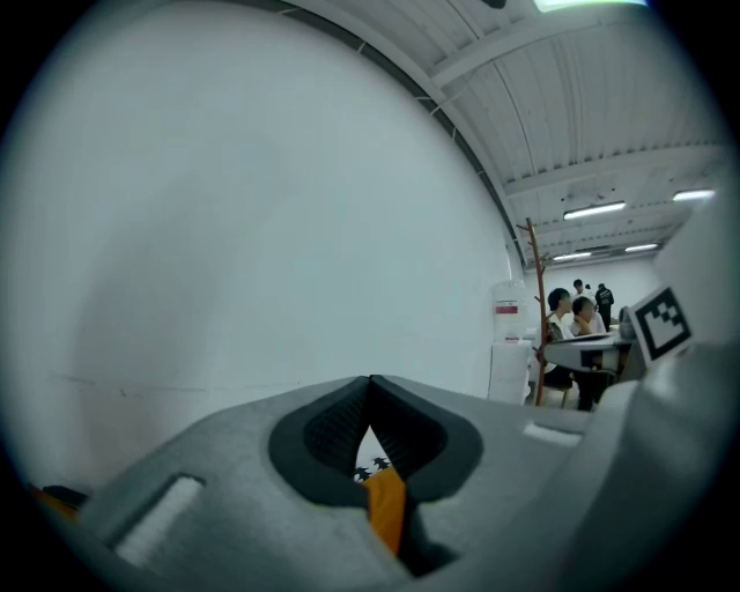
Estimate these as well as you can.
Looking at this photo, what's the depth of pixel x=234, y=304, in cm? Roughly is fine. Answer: 25 centimetres
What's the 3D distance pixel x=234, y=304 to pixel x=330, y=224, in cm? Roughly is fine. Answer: 26 centimetres
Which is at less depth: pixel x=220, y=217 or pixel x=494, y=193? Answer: Pixel x=220, y=217
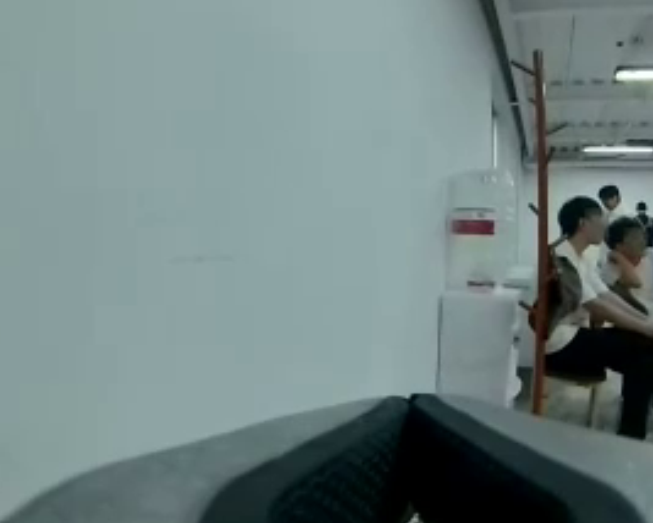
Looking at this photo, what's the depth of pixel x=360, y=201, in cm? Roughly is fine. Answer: 78 centimetres
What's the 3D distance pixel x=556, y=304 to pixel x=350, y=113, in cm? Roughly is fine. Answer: 84 centimetres
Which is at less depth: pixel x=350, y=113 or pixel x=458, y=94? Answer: Pixel x=350, y=113
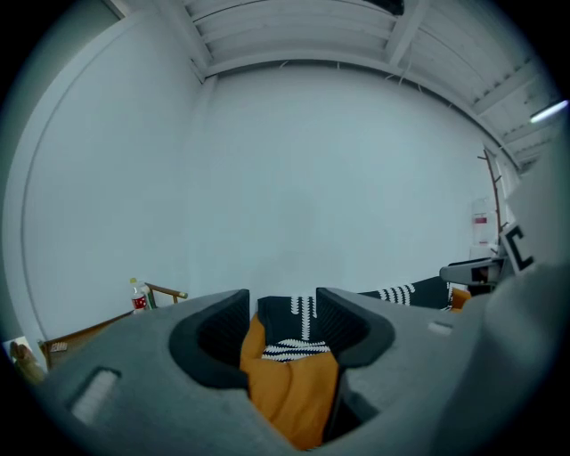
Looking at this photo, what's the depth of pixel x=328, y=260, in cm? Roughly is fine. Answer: 80 centimetres
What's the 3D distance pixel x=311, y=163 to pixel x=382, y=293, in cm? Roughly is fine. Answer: 99 centimetres
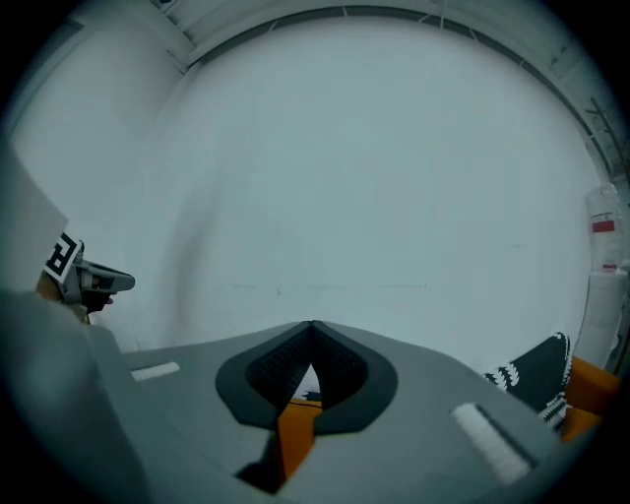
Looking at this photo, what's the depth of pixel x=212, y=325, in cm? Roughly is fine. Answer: 39 centimetres
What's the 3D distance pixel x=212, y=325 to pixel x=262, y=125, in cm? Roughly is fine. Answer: 64 centimetres
